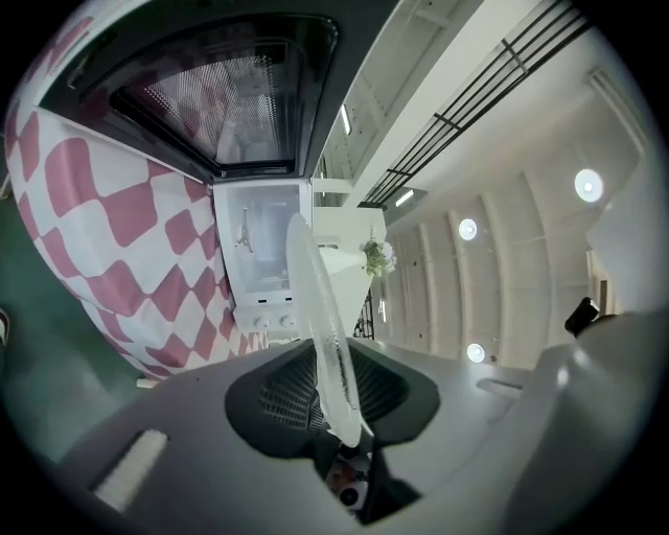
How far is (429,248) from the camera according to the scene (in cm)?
497.0

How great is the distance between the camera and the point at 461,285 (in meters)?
3.972

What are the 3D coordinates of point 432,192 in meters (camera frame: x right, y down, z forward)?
(2.716, -1.963, 3.615)

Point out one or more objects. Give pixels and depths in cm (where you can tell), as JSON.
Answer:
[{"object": "plate", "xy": [320, 324]}, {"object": "microwave", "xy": [260, 266], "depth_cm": 40.1}]

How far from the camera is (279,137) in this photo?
0.578 feet

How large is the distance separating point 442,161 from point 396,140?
135.1 centimetres

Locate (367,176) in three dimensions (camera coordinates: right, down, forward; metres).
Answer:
(0.736, -1.822, 2.922)

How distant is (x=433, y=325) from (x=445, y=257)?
7.938 feet

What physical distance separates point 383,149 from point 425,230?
3764 millimetres

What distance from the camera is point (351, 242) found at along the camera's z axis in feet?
12.088

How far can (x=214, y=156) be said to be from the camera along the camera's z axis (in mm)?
195

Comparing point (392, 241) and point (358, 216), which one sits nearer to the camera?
point (358, 216)

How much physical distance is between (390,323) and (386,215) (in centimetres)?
448.1

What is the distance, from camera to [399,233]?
592.7 centimetres

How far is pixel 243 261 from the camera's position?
38.4 cm

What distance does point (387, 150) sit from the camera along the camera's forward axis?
88.97 inches

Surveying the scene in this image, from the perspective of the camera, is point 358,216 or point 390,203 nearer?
point 358,216

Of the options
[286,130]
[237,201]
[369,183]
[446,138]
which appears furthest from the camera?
[369,183]
